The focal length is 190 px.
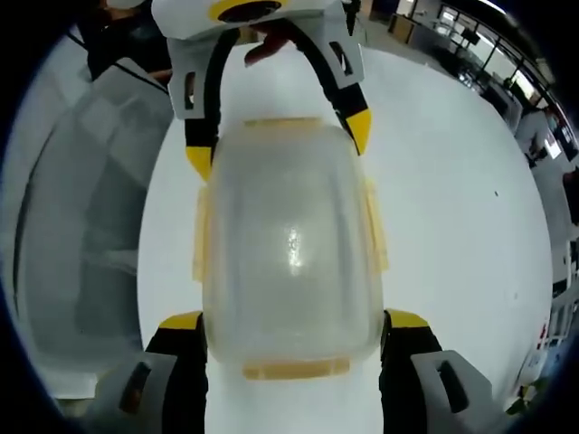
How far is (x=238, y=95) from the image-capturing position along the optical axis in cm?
25.4

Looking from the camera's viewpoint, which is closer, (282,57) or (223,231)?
(223,231)

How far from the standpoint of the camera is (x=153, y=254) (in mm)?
176

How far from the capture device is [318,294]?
0.341ft

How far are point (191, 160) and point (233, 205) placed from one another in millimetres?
59

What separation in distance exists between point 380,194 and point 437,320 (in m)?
0.166

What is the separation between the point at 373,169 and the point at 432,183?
0.095 m

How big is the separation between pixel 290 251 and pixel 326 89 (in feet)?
0.371

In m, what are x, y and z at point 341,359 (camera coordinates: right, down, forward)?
(0.029, 0.079, 0.088)

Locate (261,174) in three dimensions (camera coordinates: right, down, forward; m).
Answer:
(-0.021, -0.033, 0.129)

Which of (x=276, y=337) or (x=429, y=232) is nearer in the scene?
(x=276, y=337)

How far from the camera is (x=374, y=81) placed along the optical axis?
278mm

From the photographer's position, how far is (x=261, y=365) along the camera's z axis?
0.287 feet

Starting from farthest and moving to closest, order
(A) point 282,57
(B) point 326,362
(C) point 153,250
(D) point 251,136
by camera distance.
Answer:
(A) point 282,57
(C) point 153,250
(D) point 251,136
(B) point 326,362

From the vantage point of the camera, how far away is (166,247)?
17.9 cm

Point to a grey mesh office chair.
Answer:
(81, 208)

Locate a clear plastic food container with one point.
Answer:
(289, 244)

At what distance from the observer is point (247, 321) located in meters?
0.098

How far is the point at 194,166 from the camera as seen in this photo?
13.9 centimetres
